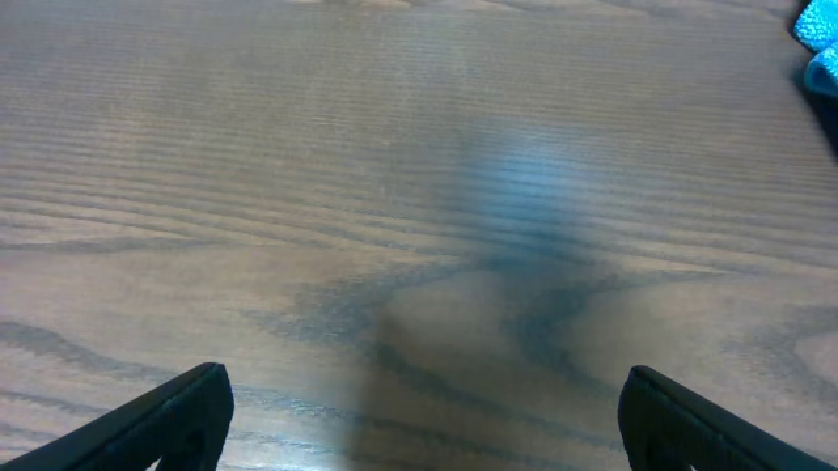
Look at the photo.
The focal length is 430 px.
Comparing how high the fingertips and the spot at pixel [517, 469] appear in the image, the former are higher.
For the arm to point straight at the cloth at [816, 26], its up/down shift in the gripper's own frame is 7.4 centimeters up.
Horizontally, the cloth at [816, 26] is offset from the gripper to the right.
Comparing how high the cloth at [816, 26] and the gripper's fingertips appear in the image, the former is higher.
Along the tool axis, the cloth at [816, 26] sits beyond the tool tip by 22.1 centimeters.
